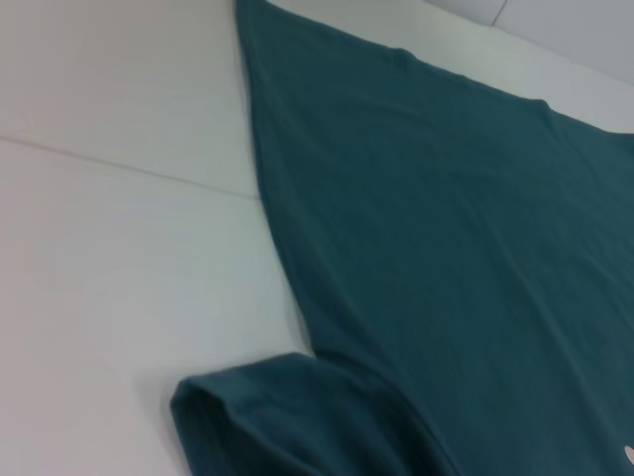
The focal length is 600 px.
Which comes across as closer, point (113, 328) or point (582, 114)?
point (113, 328)

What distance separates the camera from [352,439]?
9.48 inches

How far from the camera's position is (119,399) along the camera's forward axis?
22.1 centimetres

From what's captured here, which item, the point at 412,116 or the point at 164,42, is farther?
the point at 412,116

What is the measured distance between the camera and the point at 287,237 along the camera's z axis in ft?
1.079

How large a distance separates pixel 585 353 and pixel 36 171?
1.050ft

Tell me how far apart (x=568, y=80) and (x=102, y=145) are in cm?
75.6

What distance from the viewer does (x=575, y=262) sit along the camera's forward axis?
45.1cm

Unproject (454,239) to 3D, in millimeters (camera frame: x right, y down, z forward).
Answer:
(95, -2, 402)

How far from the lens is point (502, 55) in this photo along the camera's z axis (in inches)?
32.99

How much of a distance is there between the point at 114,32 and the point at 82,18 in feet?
0.073

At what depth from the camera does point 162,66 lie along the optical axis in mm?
418

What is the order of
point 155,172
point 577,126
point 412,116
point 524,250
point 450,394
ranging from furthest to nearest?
point 577,126, point 412,116, point 524,250, point 155,172, point 450,394

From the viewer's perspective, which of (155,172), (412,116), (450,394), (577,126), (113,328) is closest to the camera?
(113,328)

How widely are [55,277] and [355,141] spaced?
0.259 metres

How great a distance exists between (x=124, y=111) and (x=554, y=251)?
1.034ft

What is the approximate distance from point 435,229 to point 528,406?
0.135 meters

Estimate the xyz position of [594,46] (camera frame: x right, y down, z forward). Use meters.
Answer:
(0.465, -0.321, 0.999)

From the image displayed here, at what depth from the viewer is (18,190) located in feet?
0.907

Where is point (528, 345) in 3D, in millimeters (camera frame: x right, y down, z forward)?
(123, 59, 344)

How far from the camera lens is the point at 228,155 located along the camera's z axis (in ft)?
1.215

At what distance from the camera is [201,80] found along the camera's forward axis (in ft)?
1.397

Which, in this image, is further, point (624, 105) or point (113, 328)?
point (624, 105)
